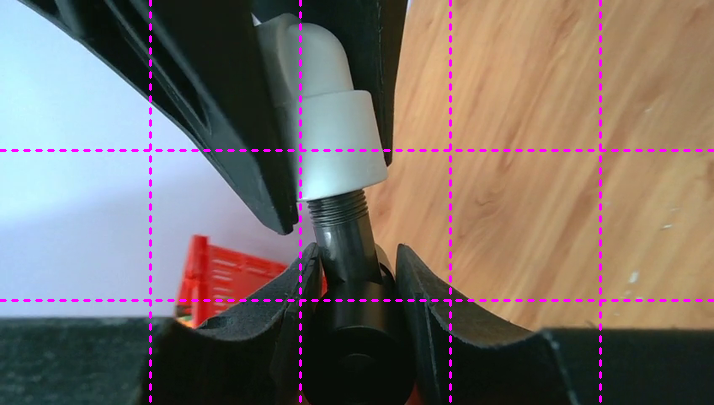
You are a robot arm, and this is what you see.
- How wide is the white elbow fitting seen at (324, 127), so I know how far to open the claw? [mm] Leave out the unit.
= 27
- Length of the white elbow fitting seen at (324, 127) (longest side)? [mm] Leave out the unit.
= 50
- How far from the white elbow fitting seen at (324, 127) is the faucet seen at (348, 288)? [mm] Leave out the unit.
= 45
